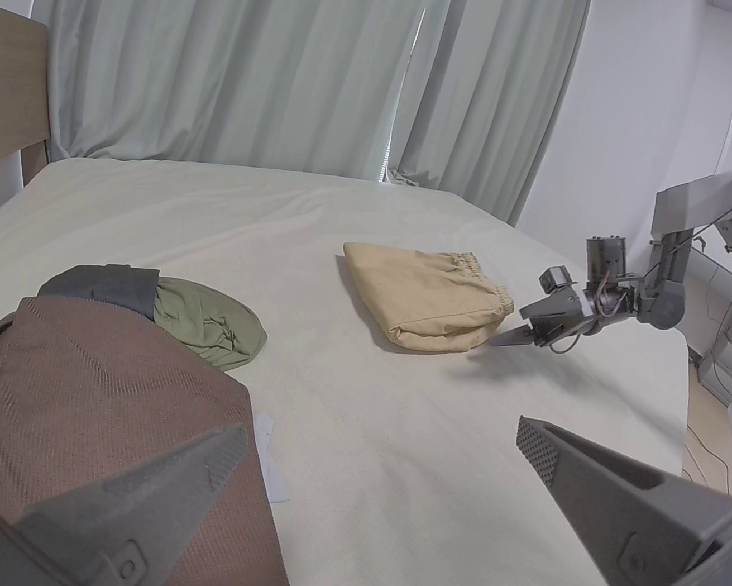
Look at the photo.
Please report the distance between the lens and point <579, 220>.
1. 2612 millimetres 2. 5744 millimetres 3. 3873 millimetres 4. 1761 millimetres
4
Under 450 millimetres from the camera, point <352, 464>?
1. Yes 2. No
1
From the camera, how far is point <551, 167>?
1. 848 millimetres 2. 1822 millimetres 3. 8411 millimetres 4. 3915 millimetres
2
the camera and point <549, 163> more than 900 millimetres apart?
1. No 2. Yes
2
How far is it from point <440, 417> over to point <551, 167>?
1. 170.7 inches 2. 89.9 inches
2
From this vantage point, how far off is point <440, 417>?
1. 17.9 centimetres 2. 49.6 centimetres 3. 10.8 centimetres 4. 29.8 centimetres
4
